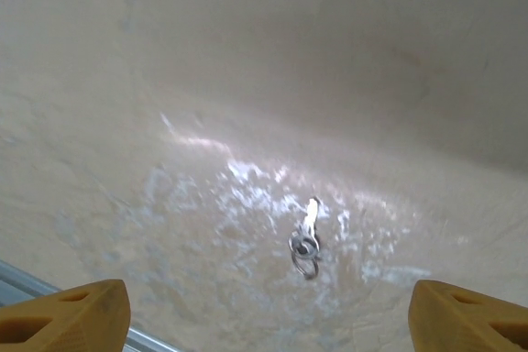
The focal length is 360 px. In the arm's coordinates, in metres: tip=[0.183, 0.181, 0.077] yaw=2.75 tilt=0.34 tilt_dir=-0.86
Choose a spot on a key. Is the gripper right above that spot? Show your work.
Key: at (307, 237)
Where the gripper would land: (318, 196)
Error right in the image ≈ -0.004 m
Error up in the image ≈ -0.021 m
Image right, in the arm's axes = (cos(yaw), sin(yaw)) = (cos(2.75), sin(2.75)) = (-0.924, 0.382)
Image up, in the arm's axes = (-sin(yaw), cos(yaw)) = (-0.382, -0.924)
Move = error right × image right + error up × image up = -0.004 × (-0.924, 0.382) + (-0.021) × (-0.382, -0.924) = (0.012, 0.018) m
Target = tip + move = (0.183, 0.181) + (0.012, 0.018) = (0.195, 0.199) m
Distance to move = √(0.012² + 0.018²) = 0.022 m
Lined up (within 0.02 m)? 0.022 ≥ 0.02, so no
